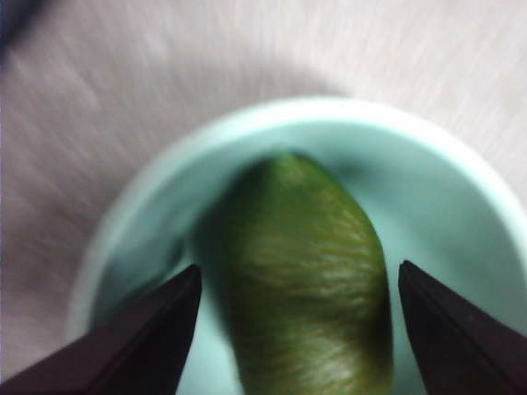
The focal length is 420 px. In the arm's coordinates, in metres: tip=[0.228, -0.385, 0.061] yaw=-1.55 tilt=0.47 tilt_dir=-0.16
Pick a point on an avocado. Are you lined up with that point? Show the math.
Avocado: pixel (304, 275)
Going straight down, the gripper lands at: (305, 275)
Offset right in the image ≈ -0.002 m
Offset up in the image ≈ 0.002 m
Image right, in the arm's axes = (cos(yaw), sin(yaw)) = (cos(-1.55), sin(-1.55)) = (0.021, -1.000)
Image up, in the arm's axes = (-sin(yaw), cos(yaw)) = (1.000, 0.021)
Move = offset right × image right + offset up × image up = -0.002 × (0.021, -1.000) + 0.002 × (1.000, 0.021) = (0.002, 0.002) m
Target = tip + move = (0.228, -0.385) + (0.002, 0.002) = (0.230, -0.383) m
Length of the move = √(0.002² + 0.002²) = 0.003 m
Lined up (within 0.02 m)? 0.003 < 0.02, so yes
